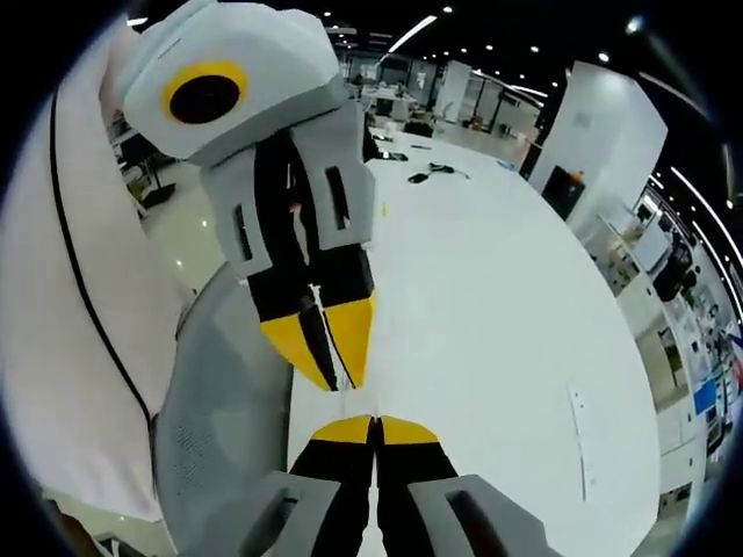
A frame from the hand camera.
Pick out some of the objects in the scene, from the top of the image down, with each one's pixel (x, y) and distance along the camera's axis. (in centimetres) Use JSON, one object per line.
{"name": "black cable", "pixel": [433, 167], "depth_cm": 95.1}
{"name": "gray mesh chair", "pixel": [222, 424], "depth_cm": 23.0}

